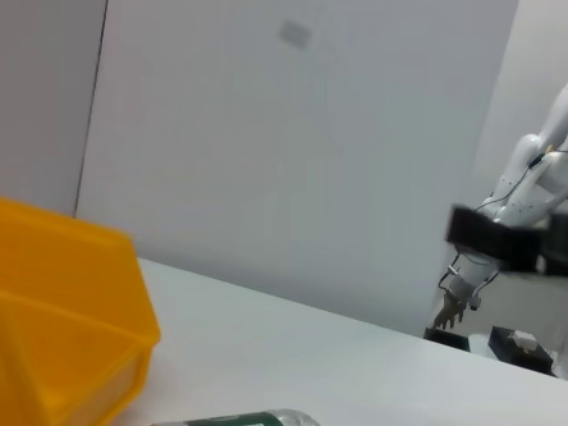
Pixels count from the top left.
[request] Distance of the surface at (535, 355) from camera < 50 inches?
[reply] No
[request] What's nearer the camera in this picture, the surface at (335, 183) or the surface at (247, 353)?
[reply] The surface at (247, 353)
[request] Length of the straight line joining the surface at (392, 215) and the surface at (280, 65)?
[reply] 7.7 inches
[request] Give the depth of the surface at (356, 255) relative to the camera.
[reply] 33.2 inches
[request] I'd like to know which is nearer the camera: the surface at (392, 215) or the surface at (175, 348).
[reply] The surface at (175, 348)
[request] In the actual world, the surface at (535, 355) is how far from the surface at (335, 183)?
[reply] 63.9 inches
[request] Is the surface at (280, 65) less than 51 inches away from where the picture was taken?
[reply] Yes
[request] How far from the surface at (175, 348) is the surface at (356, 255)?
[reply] 10.8 inches
